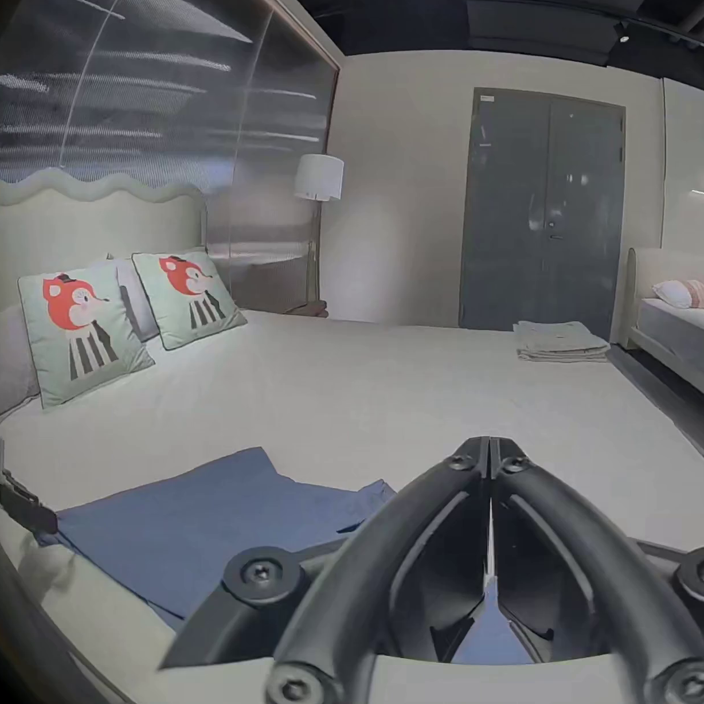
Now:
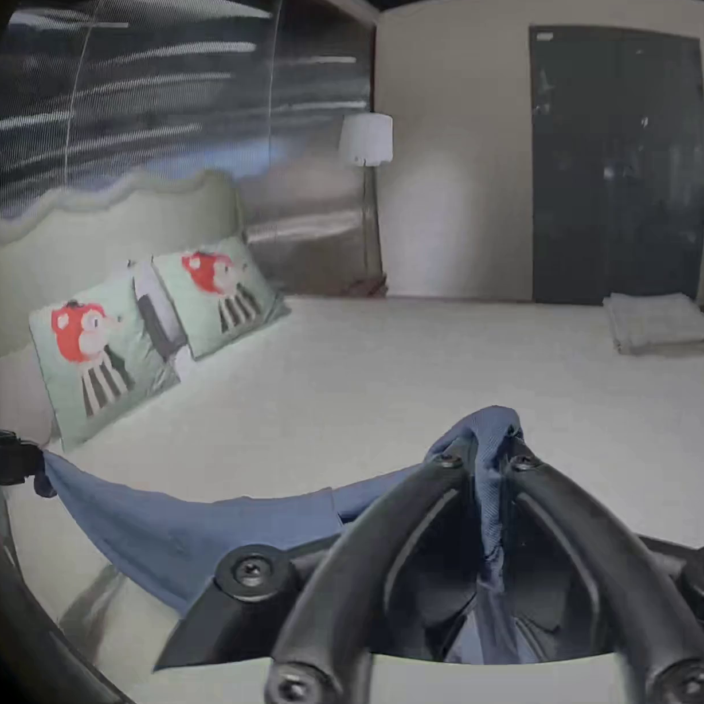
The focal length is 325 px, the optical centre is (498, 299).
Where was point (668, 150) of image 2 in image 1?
[587, 205]
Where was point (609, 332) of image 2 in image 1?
[515, 345]
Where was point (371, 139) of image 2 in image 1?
[323, 176]
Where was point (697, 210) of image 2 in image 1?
[611, 259]
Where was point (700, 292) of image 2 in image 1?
[613, 330]
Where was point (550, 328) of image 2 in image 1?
[468, 343]
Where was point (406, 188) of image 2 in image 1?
[349, 225]
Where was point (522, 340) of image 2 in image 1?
[445, 349]
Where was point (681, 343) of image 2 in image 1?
[570, 352]
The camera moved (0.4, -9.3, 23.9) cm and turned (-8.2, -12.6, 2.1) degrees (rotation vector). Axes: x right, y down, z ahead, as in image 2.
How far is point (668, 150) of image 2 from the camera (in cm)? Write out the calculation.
Match in image 1: (587, 205)
Lens distortion: too large to triangulate
Depth ≈ 217.5 cm
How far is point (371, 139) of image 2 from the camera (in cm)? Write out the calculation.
Match in image 1: (323, 176)
Lens distortion: too large to triangulate
Depth ≈ 180.6 cm
